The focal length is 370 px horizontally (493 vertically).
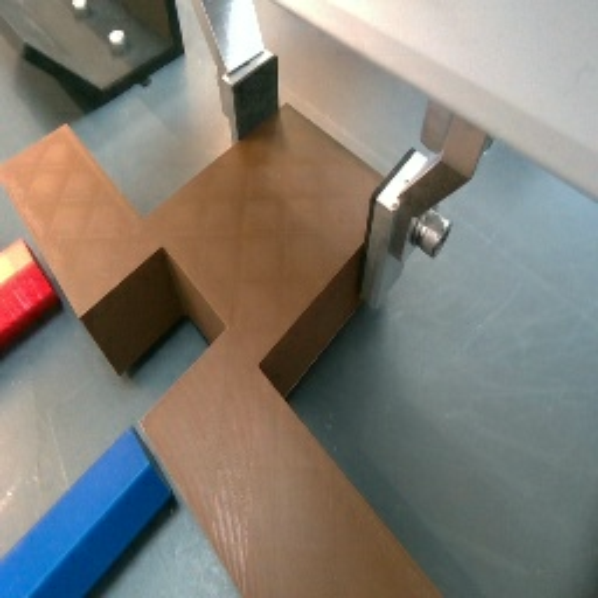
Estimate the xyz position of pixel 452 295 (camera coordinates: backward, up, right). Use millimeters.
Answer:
(-151, 1, 66)

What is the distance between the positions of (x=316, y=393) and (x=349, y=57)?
17.3cm

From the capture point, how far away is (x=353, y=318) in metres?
0.15

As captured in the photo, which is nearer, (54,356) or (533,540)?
(533,540)

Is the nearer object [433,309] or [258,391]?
[258,391]

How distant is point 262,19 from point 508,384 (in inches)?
9.04

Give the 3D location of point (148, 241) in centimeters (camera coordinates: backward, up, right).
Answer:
(-12.8, 1.5, -5.1)

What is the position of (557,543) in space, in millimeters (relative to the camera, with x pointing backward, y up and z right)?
(-111, -56, 81)

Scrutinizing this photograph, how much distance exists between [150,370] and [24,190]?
0.233ft

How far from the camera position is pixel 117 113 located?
8.23 inches

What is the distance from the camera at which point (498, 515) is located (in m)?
0.12

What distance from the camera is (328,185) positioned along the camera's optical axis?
0.14 metres

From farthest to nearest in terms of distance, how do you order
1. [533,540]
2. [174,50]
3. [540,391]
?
[174,50] > [540,391] > [533,540]

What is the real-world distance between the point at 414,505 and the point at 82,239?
0.431 feet

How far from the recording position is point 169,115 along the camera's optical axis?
0.21 meters

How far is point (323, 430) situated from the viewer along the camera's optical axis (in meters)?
0.13

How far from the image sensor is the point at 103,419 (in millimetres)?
130

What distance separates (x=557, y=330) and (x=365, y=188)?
0.09 m

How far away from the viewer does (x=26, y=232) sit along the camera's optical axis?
171 mm

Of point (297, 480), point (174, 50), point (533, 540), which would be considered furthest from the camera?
point (174, 50)

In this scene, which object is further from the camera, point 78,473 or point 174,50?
point 174,50

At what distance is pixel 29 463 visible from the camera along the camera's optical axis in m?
0.12

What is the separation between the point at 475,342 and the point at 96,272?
14.0 cm
